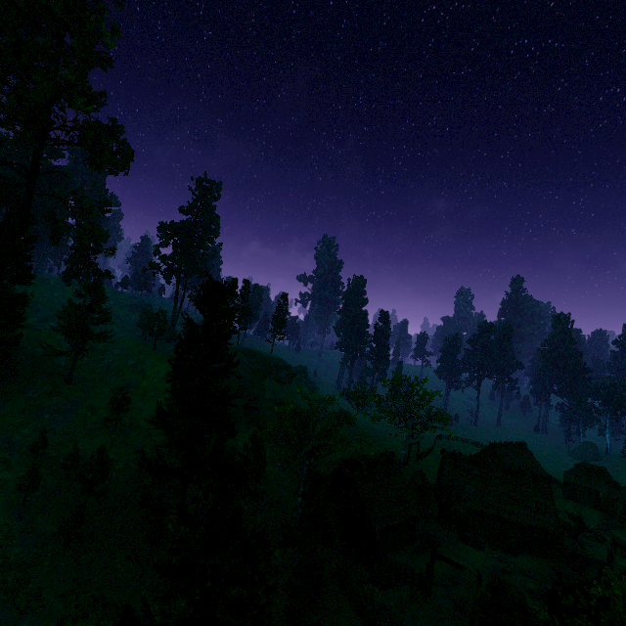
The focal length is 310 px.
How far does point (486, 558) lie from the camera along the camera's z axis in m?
33.2

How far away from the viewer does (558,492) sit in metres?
58.4

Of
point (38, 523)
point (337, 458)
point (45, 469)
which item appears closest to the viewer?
point (38, 523)

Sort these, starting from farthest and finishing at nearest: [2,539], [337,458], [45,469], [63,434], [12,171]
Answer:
[12,171] → [337,458] → [63,434] → [45,469] → [2,539]

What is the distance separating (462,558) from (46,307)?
91.0 m

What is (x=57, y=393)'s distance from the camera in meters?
44.8

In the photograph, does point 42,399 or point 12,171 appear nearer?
point 42,399

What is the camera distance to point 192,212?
256ft

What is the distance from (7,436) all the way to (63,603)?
23.1m

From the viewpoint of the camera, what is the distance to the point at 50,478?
33125 mm

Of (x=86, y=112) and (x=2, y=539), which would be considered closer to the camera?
(x=2, y=539)

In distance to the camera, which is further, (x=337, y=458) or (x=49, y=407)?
(x=337, y=458)

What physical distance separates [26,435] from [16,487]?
939 centimetres

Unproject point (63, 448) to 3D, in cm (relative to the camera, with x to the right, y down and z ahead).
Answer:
(-3027, 1641, 3791)

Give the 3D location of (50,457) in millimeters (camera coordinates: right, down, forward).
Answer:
(-30442, 16723, 36281)

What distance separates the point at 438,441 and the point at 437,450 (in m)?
4.87

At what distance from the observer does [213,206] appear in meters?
78.2

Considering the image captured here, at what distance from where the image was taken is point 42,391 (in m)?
44.2

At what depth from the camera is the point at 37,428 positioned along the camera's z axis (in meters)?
39.0

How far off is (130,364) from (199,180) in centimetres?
4732

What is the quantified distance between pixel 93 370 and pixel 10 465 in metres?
24.4

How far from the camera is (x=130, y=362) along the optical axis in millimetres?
58938

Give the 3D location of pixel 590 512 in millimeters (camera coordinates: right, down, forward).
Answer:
(45487, 32651, 51344)
